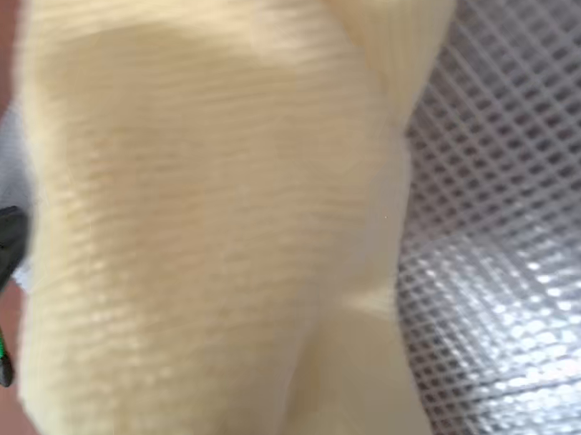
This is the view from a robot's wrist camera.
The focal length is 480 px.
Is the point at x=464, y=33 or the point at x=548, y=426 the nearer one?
The point at x=464, y=33
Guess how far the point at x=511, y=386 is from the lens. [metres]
0.123 m
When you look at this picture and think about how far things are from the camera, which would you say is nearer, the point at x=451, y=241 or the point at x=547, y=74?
The point at x=547, y=74
